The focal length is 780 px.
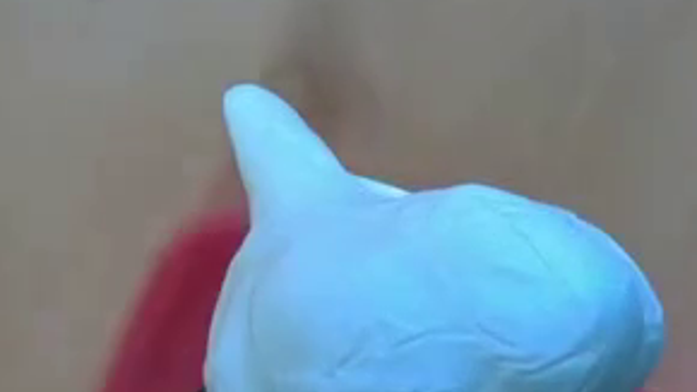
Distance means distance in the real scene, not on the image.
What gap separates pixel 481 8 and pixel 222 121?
81 mm

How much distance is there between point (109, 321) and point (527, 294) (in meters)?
0.171

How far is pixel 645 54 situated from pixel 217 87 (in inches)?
5.09

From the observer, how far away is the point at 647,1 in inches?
9.60

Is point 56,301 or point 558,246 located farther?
point 56,301

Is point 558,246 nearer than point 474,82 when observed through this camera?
Yes

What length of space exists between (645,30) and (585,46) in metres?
0.020

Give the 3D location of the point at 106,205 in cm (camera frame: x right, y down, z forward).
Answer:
(-6.9, 0.3, 22.0)

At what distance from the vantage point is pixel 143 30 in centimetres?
21.4

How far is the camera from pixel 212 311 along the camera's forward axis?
23.0cm

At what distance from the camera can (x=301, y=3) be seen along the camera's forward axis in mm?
222

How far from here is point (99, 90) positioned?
21.4 centimetres

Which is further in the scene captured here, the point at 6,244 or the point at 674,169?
the point at 674,169

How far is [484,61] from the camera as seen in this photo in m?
0.236

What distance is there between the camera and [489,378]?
78mm

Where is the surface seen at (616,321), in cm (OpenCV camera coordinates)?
(2.8, 1.3, 8.2)

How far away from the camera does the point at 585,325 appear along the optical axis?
0.263ft
